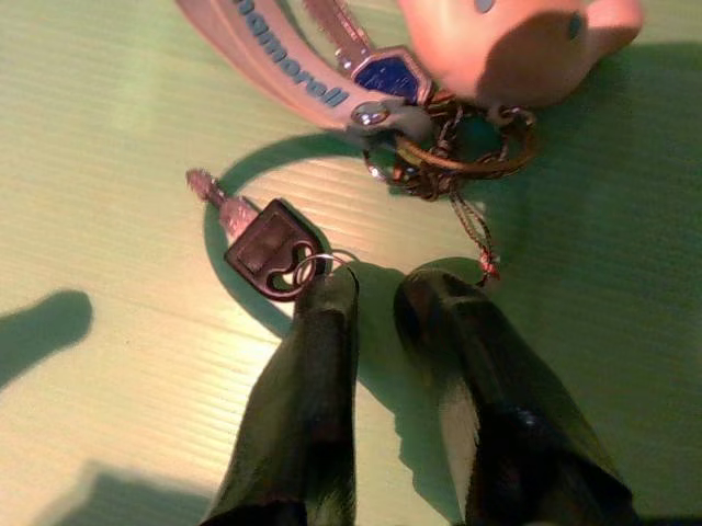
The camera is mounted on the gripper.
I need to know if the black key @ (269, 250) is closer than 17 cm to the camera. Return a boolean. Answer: True
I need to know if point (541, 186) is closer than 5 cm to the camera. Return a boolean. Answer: False
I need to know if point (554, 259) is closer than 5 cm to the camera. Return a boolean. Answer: False
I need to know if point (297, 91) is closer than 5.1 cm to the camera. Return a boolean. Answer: False
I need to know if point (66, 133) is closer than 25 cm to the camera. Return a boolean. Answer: True
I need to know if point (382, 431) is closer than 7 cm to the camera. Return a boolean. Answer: False
